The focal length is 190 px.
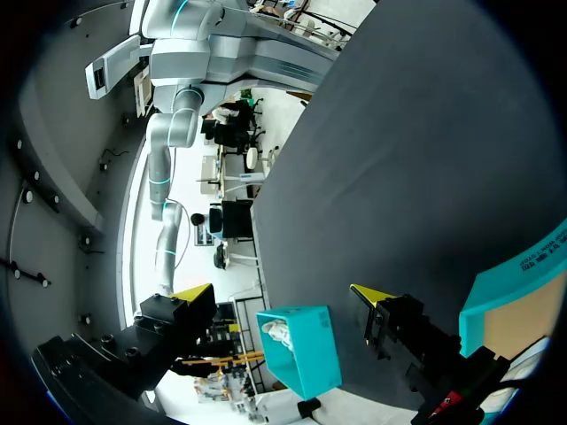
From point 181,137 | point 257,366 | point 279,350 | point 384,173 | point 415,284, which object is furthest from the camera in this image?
point 257,366

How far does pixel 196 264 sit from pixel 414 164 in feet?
10.75

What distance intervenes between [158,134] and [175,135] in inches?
2.61

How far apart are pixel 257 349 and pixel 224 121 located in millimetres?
4372

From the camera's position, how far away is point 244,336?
8.835 ft

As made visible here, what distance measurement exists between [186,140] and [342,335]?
0.77 m

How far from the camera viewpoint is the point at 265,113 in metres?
3.29

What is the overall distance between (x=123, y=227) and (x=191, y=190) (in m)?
1.58

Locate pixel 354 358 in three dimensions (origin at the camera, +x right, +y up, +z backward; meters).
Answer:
(0.203, -0.392, -0.383)

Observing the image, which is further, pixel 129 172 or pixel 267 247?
pixel 129 172

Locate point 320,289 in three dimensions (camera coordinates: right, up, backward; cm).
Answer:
(12.1, -23.1, -55.5)

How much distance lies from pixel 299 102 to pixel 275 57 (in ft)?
5.67

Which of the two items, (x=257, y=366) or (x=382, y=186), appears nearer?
(x=382, y=186)

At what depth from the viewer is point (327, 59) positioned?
663mm

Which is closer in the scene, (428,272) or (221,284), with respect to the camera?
(428,272)

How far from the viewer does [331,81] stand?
18.02 inches

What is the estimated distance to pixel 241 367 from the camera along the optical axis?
2082mm

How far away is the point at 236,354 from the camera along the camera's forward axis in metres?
1.97

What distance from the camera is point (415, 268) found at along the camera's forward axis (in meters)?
0.27

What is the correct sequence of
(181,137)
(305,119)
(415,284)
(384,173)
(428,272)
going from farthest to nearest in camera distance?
(305,119), (181,137), (384,173), (415,284), (428,272)

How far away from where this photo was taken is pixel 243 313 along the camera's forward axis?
2.86 m

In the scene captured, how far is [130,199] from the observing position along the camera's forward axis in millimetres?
2490

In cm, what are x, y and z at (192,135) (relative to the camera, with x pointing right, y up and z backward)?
(-29.6, 27.2, -52.8)
